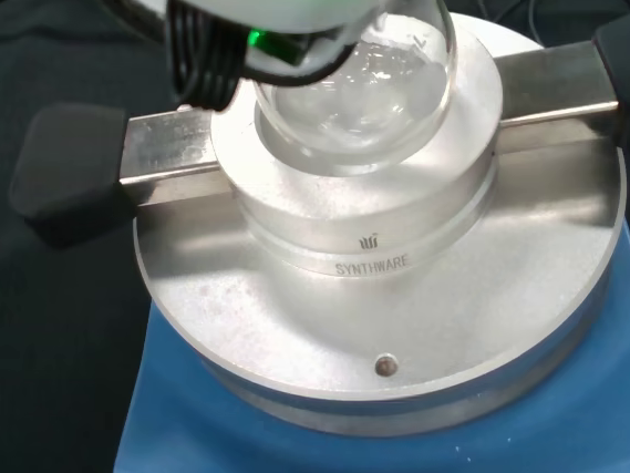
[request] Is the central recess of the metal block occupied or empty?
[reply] The recess is occupied by a clear, rounded glass vessel.
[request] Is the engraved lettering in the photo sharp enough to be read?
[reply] Yes, the engraved lettering is legible and reads "SYNTHWARE".
[request] For this image, determine the depth of the silver block located at (398, 302). In centimeters, please.
[reply] 17.8
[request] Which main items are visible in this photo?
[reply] The photo shows a clear glass flask, a silver metal block with black-ended side handles, a blue surface beneath it, a dark background, and part of a white and black device with a green light at the top.
[request] Tell me the distance between the silver block located at (398, 302) and the spot at pixel (414, 123). In centimeters, please.
[reply] 4.7
